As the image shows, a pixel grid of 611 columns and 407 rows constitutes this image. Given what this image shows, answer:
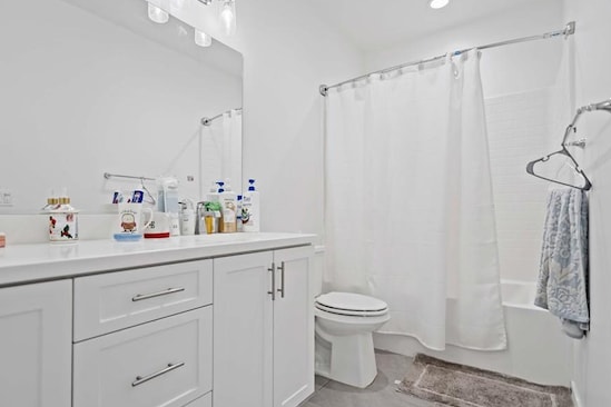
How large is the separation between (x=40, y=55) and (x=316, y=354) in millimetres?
1963

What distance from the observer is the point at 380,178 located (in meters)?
2.34

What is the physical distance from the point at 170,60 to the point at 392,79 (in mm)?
1485

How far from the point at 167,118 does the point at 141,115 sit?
12 centimetres

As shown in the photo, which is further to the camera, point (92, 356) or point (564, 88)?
point (564, 88)

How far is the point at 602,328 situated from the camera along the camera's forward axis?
1.15 metres

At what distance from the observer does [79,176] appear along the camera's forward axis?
3.99 feet

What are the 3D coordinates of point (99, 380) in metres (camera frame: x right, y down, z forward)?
(-0.49, 0.42, 0.80)

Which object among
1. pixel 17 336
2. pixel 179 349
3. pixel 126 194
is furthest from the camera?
pixel 126 194

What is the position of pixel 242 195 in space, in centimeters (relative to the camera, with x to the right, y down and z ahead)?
(-34, -5, 179)

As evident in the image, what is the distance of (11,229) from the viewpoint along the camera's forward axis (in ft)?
3.49

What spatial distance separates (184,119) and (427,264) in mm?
1658

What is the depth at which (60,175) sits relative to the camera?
1.17 meters

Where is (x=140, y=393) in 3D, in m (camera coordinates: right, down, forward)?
(-0.44, 0.50, 0.88)

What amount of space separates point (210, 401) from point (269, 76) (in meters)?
1.72

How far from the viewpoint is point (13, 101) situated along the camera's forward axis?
1.06 metres

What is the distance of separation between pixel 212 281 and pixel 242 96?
115 cm

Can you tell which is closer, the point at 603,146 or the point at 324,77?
the point at 603,146

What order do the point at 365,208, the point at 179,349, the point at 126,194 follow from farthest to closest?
1. the point at 365,208
2. the point at 126,194
3. the point at 179,349

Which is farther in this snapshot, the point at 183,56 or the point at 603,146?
the point at 183,56

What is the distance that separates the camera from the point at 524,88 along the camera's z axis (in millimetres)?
2482

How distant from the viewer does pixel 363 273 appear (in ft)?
7.80

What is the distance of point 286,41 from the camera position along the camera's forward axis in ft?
7.12
